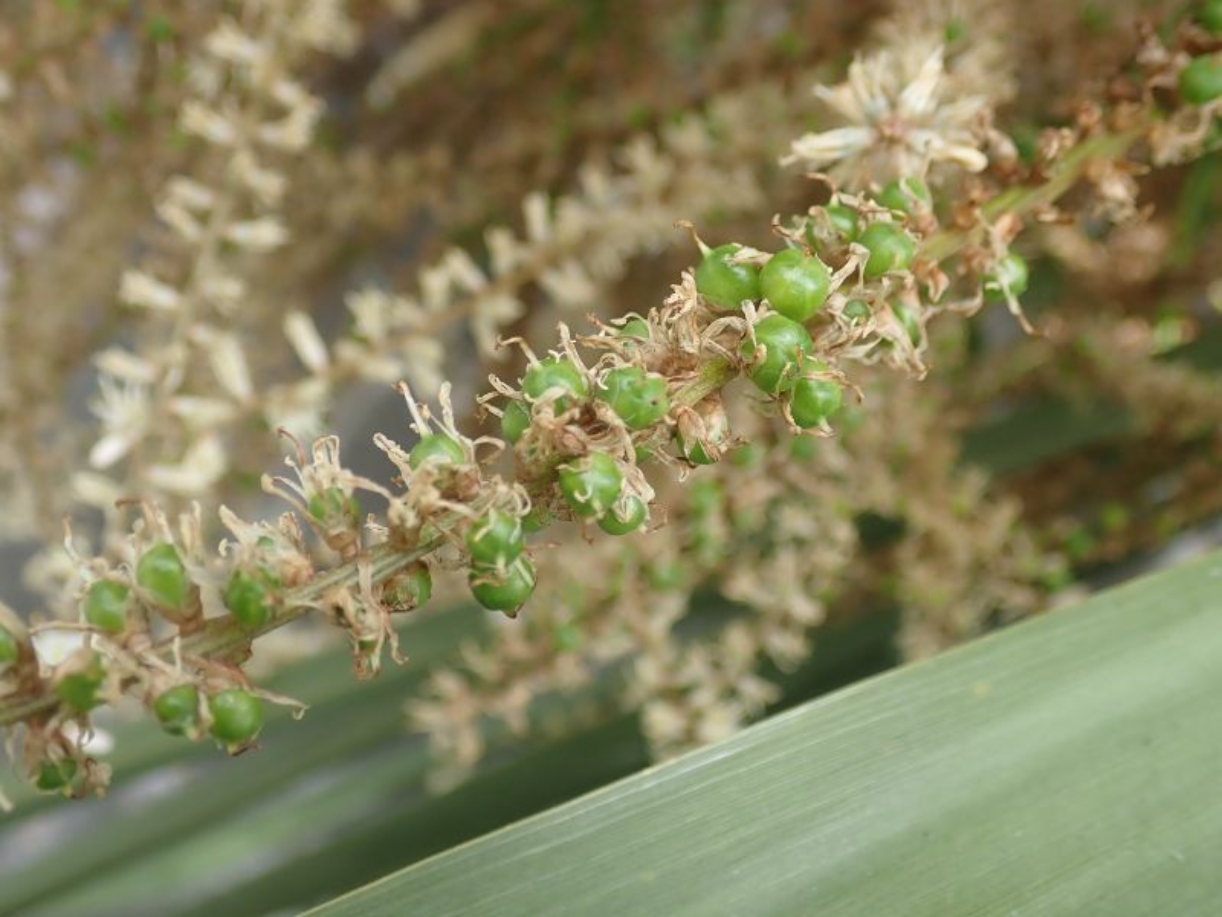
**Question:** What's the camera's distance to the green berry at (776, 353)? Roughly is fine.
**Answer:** 4 inches

